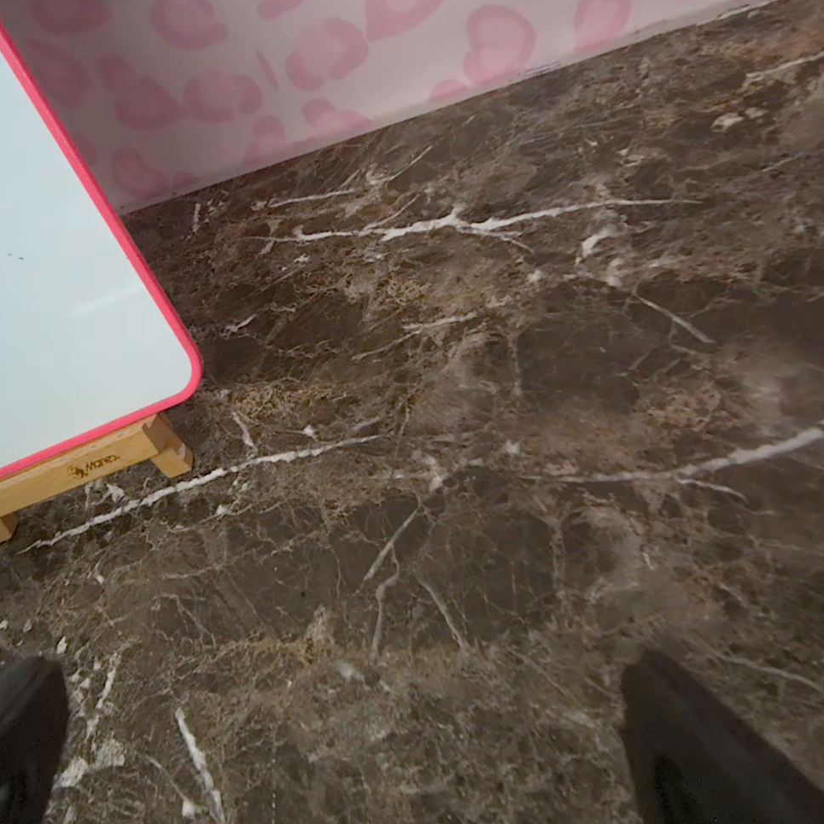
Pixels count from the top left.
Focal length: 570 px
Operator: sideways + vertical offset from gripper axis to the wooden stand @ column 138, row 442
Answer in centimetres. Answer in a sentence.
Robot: Shift 11.8 cm to the left and 10.4 cm down.
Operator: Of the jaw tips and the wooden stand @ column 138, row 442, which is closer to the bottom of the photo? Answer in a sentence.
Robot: The jaw tips are nearer the bottom of the photo than the wooden stand @ column 138, row 442.
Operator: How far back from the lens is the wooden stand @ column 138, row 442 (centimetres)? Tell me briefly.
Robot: Estimated at 34.0 cm.
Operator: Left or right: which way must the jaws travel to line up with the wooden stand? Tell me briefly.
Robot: My answer: left.
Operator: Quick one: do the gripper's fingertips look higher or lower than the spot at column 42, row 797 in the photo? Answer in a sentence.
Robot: In the photo, the gripper's fingertips appear higher than the spot at column 42, row 797.
